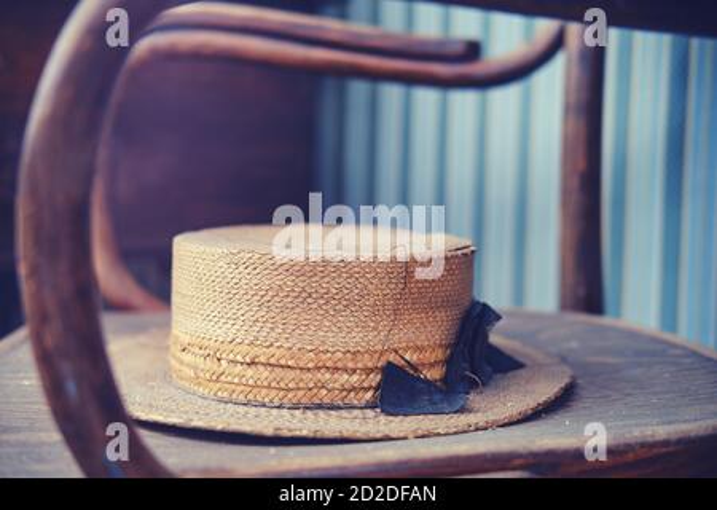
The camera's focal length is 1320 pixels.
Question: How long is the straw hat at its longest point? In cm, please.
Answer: Roughly 27.6 cm at its longest.

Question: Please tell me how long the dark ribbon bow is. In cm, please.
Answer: Looks like 9.3 cm.

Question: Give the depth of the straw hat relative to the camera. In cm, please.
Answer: Roughly 79.6 cm from the viewpoint.

